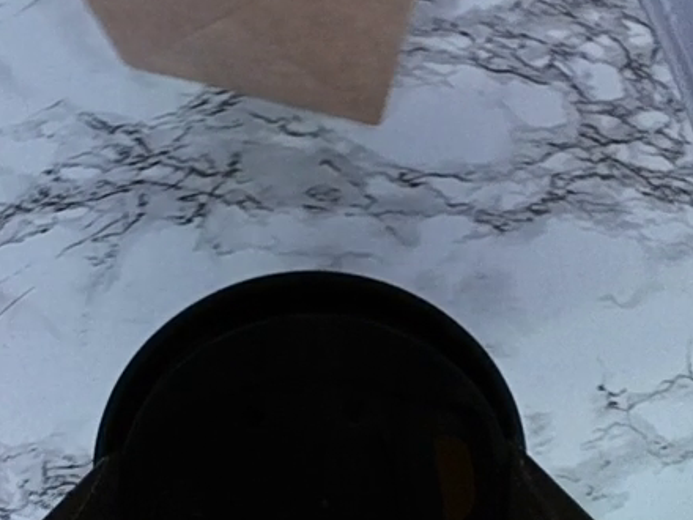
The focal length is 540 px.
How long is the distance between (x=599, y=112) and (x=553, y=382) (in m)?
0.128

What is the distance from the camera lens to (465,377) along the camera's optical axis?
9.0 centimetres

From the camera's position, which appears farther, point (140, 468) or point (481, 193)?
point (481, 193)

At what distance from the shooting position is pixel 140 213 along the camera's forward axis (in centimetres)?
21.4

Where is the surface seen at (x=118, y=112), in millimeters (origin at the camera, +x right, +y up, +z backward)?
(-101, 64, -220)

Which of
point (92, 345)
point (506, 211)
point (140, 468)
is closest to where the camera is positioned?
point (140, 468)

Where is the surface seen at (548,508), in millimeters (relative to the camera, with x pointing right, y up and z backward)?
(32, -39, -76)

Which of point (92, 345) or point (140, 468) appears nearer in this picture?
point (140, 468)

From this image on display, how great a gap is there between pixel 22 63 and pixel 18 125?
0.111ft

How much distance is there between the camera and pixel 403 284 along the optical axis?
8.60 inches

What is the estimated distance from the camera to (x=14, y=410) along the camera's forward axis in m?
0.197

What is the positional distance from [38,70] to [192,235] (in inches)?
4.60

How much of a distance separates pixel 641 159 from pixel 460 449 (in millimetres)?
211

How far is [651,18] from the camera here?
253 millimetres

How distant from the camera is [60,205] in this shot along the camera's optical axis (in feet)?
0.696

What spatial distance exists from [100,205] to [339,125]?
10.8 cm

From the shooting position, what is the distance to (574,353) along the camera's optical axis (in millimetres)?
220

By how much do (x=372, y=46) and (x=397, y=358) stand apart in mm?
115

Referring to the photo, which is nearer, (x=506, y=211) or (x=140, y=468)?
(x=140, y=468)

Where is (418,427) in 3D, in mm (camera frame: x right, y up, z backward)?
(12, -28, -87)

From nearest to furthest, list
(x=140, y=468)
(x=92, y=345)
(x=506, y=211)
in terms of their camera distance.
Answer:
(x=140, y=468) < (x=92, y=345) < (x=506, y=211)

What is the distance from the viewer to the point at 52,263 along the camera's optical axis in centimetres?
20.8

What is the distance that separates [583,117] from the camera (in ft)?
0.777
